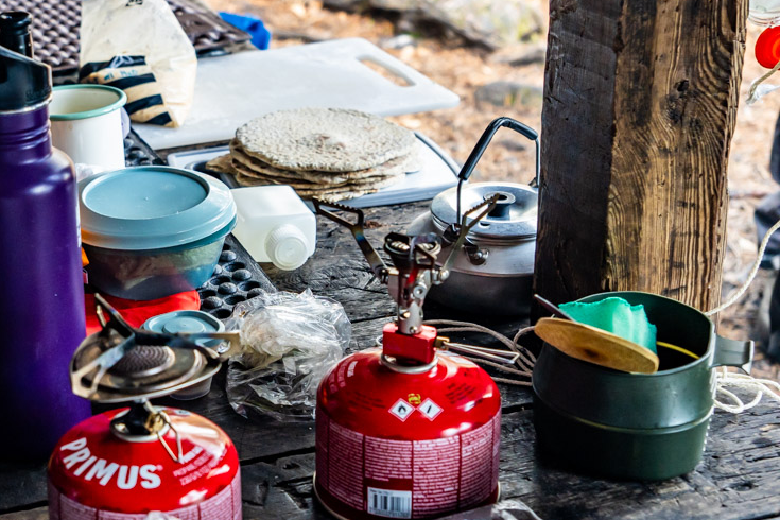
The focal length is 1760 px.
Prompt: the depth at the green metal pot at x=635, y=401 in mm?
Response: ~1067 mm

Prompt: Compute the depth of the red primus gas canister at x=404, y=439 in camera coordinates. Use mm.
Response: ~1018 mm

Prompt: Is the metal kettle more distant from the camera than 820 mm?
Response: yes

